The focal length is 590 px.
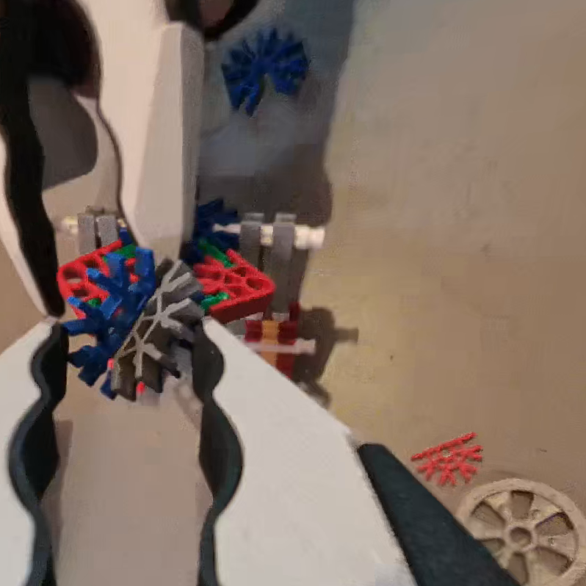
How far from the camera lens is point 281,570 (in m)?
0.071

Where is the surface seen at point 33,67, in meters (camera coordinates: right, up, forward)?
(-0.081, 0.068, 0.181)

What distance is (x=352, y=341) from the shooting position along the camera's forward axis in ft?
0.800

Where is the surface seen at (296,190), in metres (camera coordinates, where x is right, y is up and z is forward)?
(-0.002, 0.040, 0.268)

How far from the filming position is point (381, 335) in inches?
9.59

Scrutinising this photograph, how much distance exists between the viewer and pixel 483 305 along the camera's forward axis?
0.243 m

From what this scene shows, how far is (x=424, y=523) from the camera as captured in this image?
3.27 inches

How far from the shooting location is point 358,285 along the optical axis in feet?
0.824

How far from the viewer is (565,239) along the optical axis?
247mm

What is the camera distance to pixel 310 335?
0.247 meters

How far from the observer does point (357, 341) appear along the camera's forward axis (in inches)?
9.59
